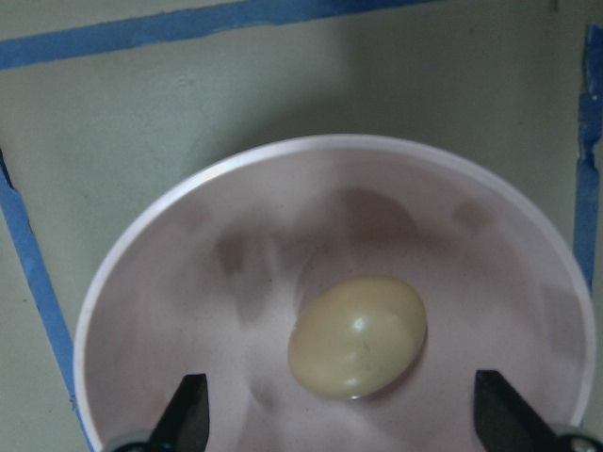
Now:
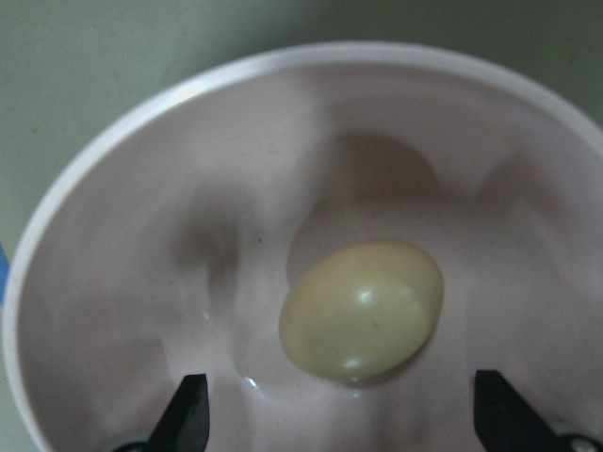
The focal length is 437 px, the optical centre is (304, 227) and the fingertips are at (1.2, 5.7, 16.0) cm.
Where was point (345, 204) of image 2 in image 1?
[341, 247]
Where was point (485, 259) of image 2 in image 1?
[460, 289]
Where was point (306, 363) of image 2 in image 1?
[310, 382]
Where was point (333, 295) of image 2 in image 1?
[331, 323]
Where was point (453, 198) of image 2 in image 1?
[430, 239]
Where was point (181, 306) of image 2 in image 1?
[204, 337]
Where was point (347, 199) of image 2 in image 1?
[342, 242]
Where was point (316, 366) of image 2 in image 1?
[318, 384]
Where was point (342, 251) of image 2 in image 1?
[339, 287]
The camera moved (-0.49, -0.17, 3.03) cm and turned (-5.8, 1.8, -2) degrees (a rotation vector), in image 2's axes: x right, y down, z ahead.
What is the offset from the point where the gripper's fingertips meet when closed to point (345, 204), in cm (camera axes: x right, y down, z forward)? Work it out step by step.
Same point in image 1: (341, 247)
Lens distortion: small
Without the rotation = (341, 247) rotated by (5.8, -1.8, 2) degrees = (327, 204)
Shift in x = 327 - 345 = -18 px
Pixels from centre = 327 - 304 = 23 px
Depth = (focal length · move right - pixels from centre · move ahead) / shift = (437 · (-0.49) - 23 · 3.03) / (-18) = (-214.13 - 69.69) / (-18) = -283.82 / (-18) = 15.8 cm
Right of the camera = (x - centre x) · depth / focal length = (345 - 304) · 15.8 / 437 = 1.5 cm
Down from the camera = (y - centre y) · depth / focal length = (204 - 227) · 15.8 / 437 = -0.8 cm
From the fingertips = (right, down, depth) - fingertips = (1.5, -0.8, 15.8) - (1.2, 5.7, 16.0) = (0.3, -6.5, -0.2) cm
Between the fingers? no
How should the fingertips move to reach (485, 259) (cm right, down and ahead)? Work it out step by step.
Same point in image 1: (460, 289)
Lens distortion: small
Without the rotation = (460, 289) rotated by (5.8, -1.8, 2) degrees = (442, 249)
Shift in x = 442 - 485 = -43 px
Pixels from centre = 442 - 304 = 138 px
Depth = (focal length · move right - pixels from centre · move ahead) / shift = (437 · (-0.49) - 138 · 3.03) / (-43) = (-214.13 - 418.14) / (-43) = -632.27 / (-43) = 14.7 cm
Right of the camera = (x - centre x) · depth / focal length = (485 - 304) · 14.7 / 437 = 6.1 cm
Down from the camera = (y - centre y) · depth / focal length = (259 - 227) · 14.7 / 437 = 1.1 cm
From the fingertips = (right, down, depth) - fingertips = (6.1, 1.1, 14.7) - (1.2, 5.7, 16.0) = (4.9, -4.6, -1.3) cm
Between the fingers? no
